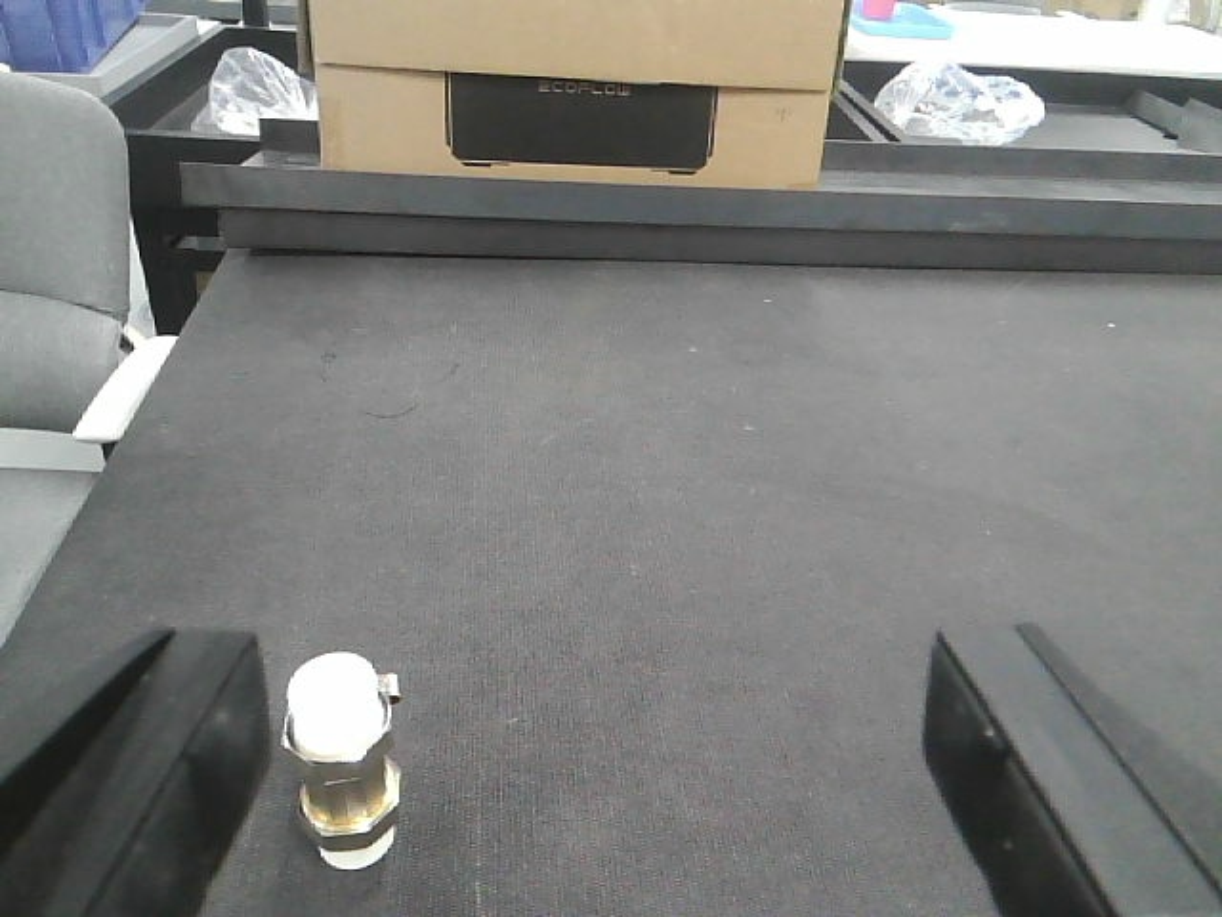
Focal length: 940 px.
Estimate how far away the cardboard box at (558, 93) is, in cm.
84.2
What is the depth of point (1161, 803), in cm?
7.9
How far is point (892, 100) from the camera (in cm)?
167.7
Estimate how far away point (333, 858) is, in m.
0.390
